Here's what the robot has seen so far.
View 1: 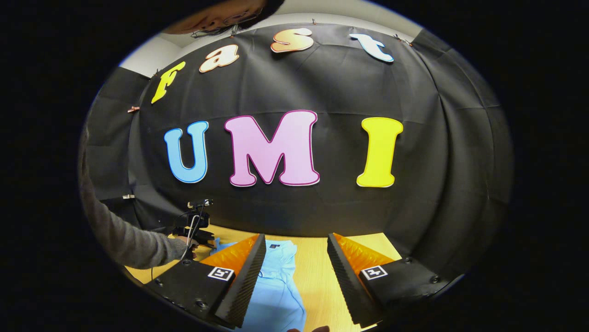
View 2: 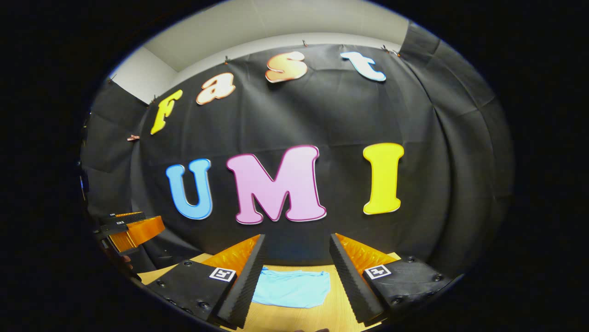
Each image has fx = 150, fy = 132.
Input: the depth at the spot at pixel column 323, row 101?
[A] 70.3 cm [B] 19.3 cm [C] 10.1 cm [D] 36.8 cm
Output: D
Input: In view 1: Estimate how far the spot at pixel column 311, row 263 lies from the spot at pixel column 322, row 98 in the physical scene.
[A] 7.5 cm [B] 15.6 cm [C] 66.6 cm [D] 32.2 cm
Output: C
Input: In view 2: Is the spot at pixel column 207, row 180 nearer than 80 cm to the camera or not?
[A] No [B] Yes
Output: B
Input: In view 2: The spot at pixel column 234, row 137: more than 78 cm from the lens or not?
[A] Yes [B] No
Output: B
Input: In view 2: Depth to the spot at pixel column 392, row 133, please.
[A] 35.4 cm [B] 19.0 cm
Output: A
